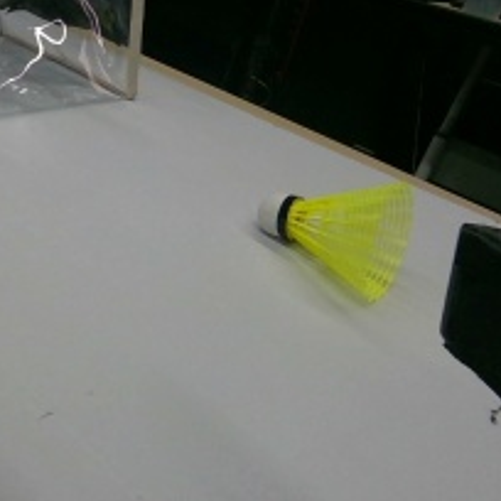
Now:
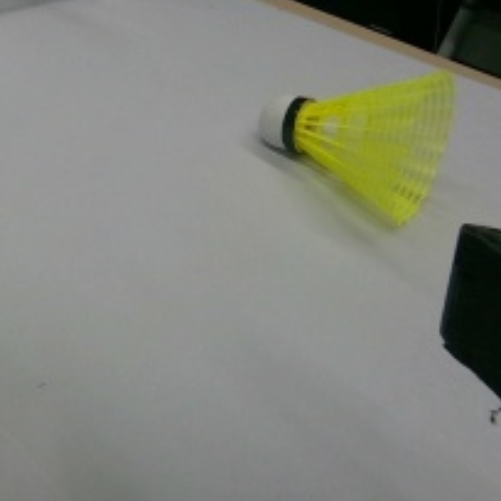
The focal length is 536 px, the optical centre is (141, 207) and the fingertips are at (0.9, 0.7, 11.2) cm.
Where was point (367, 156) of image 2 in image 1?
[345, 245]
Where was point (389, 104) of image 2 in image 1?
[362, 204]
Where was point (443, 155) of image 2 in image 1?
[405, 250]
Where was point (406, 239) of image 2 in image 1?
[377, 313]
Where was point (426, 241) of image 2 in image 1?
[393, 316]
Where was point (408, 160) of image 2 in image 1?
[378, 251]
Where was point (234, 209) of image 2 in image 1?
[237, 280]
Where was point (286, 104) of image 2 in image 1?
[280, 200]
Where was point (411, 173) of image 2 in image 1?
[380, 261]
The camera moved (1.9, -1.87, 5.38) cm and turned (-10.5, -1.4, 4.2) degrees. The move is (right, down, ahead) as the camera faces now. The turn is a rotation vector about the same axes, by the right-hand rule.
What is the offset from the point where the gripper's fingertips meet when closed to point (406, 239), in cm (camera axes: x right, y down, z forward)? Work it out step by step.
Match in image 1: (377, 313)
Lens distortion: small
With the camera's turn undone = (377, 313) rotated by (10.5, 1.4, -4.2) degrees = (392, 196)
Shift in y = 196 − 239 = -43 px
Pixels from centre = 196 − 207 = -11 px
Depth = (focal length × move down − pixels from centre × move ahead) / shift = (536 × (-1.87) − (-11) × 5.38) / (-43) = (-1002.32 − (-59.18)) / (-43) = -943.14 / (-43) = 21.9 cm
Right of the camera = (x − centre x) × depth / focal length = (406 − 141) × 21.9 / 536 = 10.8 cm
Down from the camera = (y − centre y) × depth / focal length = (239 − 207) × 21.9 / 536 = 1.3 cm
From the fingertips = (right, down, depth) − fingertips = (10.8, 1.3, 21.9) − (0.9, 0.7, 11.2) = (9.9, 0.6, 10.7) cm
Would the fingertips close on that exact spot? no
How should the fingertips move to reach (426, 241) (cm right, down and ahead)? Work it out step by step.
Match in image 1: (393, 316)
Lens distortion: small
With the camera's turn undone = (393, 316) rotated by (10.5, 1.4, -4.2) degrees = (408, 198)
Shift in y = 198 − 241 = -43 px
Pixels from centre = 198 − 207 = -9 px
Depth = (focal length × move down − pixels from centre × move ahead) / shift = (536 × (-1.87) − (-9) × 5.38) / (-43) = (-1002.32 − (-48.42)) / (-43) = -953.9 / (-43) = 22.2 cm
Right of the camera = (x − centre x) × depth / focal length = (426 − 141) × 22.2 / 536 = 11.8 cm
Down from the camera = (y − centre y) × depth / focal length = (241 − 207) × 22.2 / 536 = 1.4 cm
From the fingertips = (right, down, depth) − fingertips = (11.8, 1.4, 22.2) − (0.9, 0.7, 11.2) = (10.9, 0.7, 11.0) cm
Would the fingertips close on that exact spot? no
